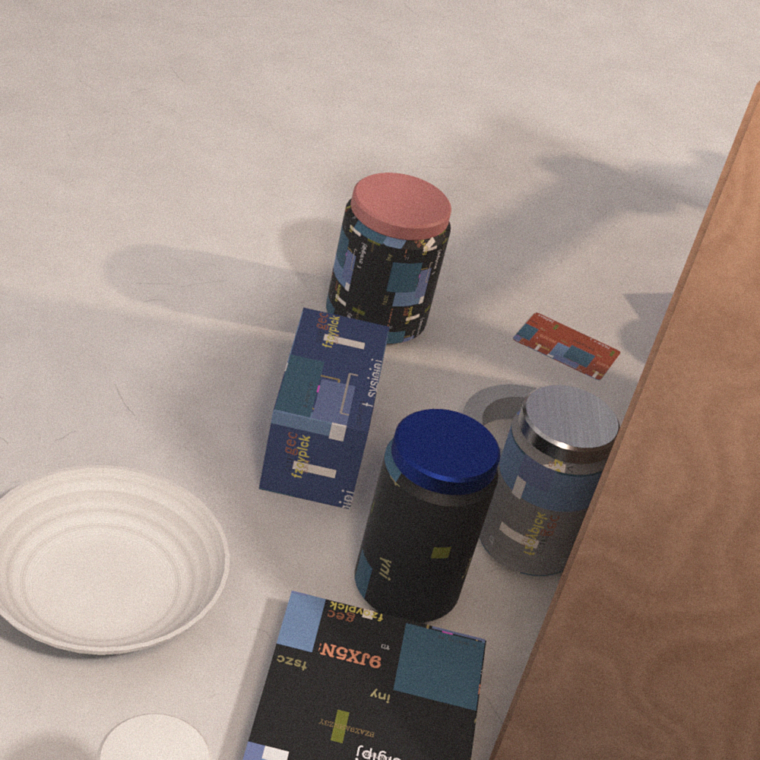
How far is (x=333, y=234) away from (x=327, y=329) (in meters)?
0.266

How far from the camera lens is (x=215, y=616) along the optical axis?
0.902 metres

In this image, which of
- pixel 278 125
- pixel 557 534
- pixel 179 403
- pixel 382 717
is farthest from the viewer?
pixel 278 125

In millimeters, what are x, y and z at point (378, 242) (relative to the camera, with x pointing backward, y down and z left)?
(-1097, -111, 1)

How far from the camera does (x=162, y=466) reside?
3.286 feet

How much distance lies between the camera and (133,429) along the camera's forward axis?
1.026 m

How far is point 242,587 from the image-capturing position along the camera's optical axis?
92.6 cm

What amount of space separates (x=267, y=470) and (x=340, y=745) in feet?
0.803

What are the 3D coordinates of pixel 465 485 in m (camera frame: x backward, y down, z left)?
(-0.849, 0.065, -0.053)

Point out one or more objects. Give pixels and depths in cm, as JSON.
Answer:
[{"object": "bowl", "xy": [107, 559], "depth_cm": 91.7}, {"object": "box", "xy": [324, 409], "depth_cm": 96.4}]

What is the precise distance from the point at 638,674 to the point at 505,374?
52.5cm

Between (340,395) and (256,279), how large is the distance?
260mm

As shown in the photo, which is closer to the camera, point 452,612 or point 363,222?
point 452,612

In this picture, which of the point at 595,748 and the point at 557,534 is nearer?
the point at 595,748

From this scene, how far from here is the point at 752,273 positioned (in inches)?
20.92

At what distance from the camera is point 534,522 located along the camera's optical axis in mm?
947

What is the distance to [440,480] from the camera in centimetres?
84.5

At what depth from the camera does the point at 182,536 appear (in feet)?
3.054
